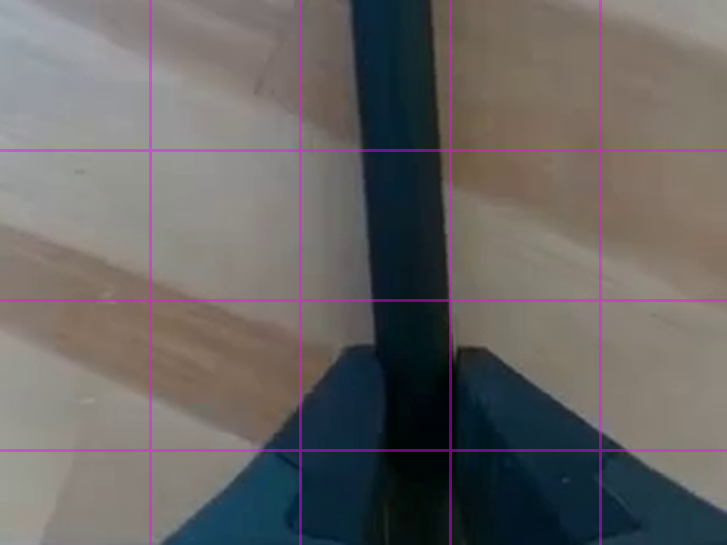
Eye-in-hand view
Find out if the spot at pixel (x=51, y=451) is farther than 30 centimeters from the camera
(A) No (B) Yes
A
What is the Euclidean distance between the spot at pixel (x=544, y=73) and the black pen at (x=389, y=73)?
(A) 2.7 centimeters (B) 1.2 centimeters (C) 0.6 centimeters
A
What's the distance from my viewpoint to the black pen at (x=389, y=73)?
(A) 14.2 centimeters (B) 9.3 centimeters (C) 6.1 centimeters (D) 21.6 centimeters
B
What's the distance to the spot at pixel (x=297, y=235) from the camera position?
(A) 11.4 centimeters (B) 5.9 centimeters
A
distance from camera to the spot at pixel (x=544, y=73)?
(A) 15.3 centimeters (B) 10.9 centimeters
B
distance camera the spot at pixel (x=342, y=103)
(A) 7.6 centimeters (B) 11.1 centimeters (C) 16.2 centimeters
B
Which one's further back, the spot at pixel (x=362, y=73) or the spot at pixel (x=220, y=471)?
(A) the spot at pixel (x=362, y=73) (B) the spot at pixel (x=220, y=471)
B
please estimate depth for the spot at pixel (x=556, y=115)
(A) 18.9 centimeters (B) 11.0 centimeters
B
